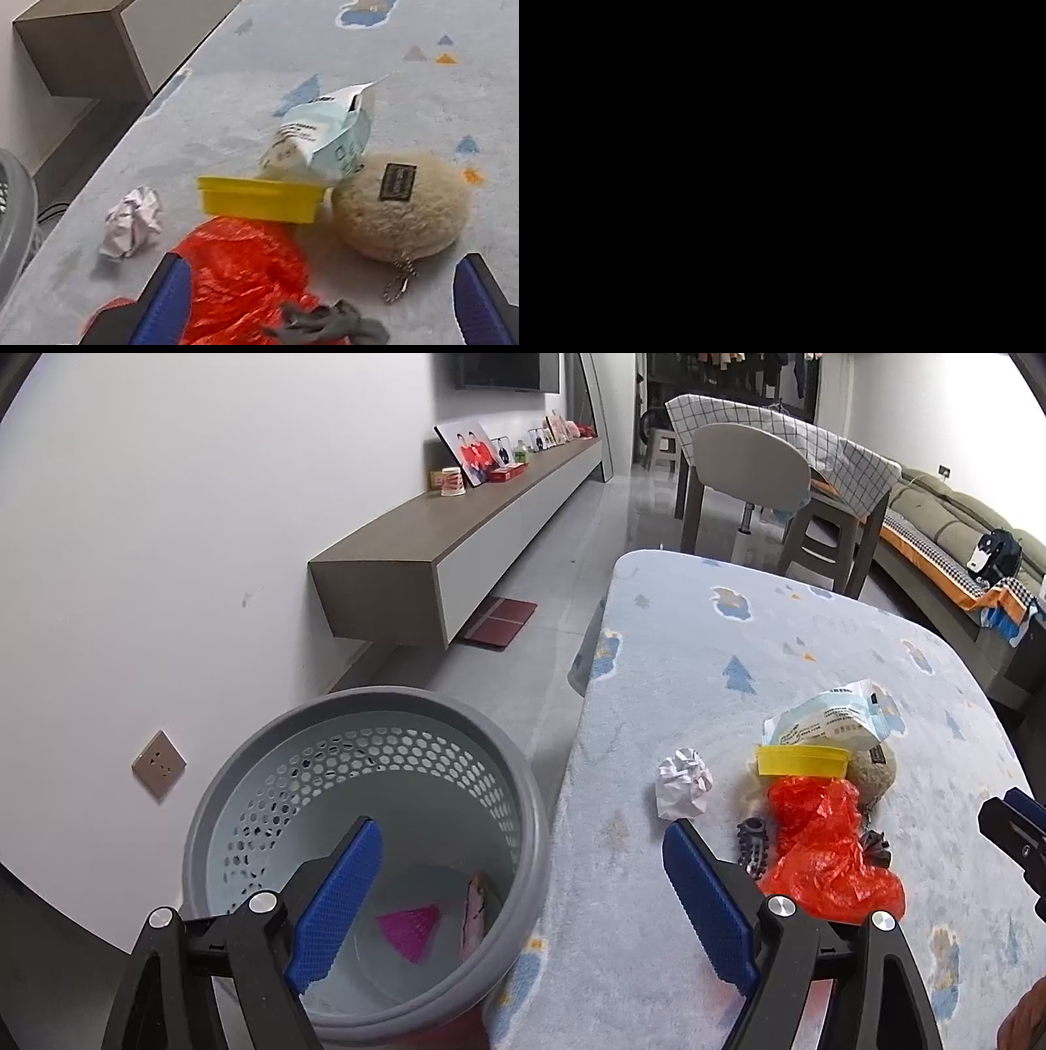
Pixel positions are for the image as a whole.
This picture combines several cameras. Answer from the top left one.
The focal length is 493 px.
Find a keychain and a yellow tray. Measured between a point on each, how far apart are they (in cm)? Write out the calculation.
Keychain: at (404, 216), depth ~ 24.0 cm
Yellow tray: at (258, 199), depth ~ 24.2 cm
Offset across the image ~ 7.3 cm
Depth offset = 24.2 - 24.0 = 0.2 cm
Distance = sqrt(offset across the image**2 + depth offset**2) = sqrt(7.3**2 + 0.2**2) = 7.3 cm
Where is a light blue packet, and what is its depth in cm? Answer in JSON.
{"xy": [323, 138], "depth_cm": 23.6}
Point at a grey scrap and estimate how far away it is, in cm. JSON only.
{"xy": [332, 324], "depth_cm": 21.1}
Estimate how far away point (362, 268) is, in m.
0.265
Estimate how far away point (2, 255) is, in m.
0.286
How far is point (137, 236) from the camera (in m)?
0.292
